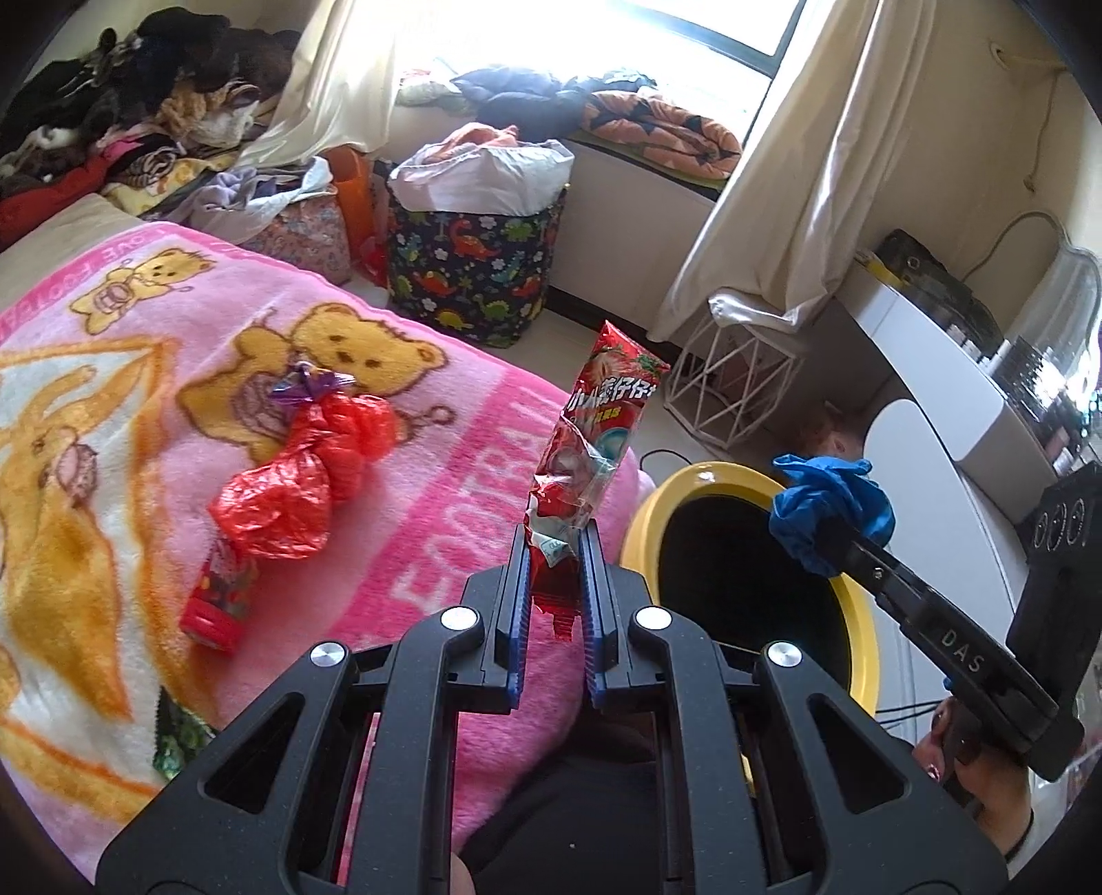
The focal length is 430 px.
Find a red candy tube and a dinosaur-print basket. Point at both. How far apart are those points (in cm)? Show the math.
Red candy tube: pixel (621, 374), depth ~ 11.3 cm
Dinosaur-print basket: pixel (465, 275), depth ~ 109.2 cm
Gap across the image ~ 50.0 cm
Depth gap = 109.2 - 11.3 = 97.9 cm
Total distance = sqrt(gap across the image**2 + depth gap**2) = sqrt(50.0**2 + 97.9**2) = 109.9 cm
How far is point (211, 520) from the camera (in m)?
0.20
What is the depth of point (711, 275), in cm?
114.2
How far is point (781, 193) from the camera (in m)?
0.93
